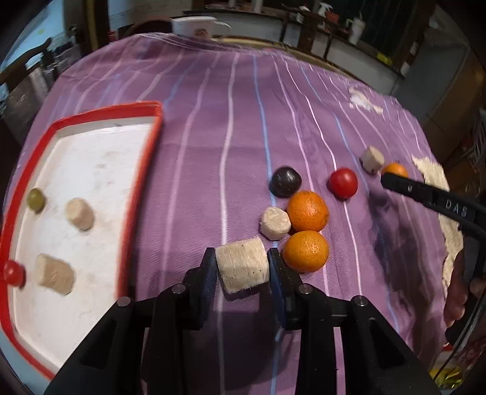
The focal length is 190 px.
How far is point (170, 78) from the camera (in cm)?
24.5
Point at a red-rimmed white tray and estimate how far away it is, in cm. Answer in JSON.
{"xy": [143, 170], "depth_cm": 13.2}
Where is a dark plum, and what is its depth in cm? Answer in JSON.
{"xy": [285, 182], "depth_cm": 15.6}
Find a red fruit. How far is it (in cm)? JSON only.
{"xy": [343, 183], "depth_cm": 16.2}
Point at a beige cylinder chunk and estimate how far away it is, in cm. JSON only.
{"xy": [243, 269], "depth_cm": 10.3}
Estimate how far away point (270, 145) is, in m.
0.195
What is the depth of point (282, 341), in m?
0.109
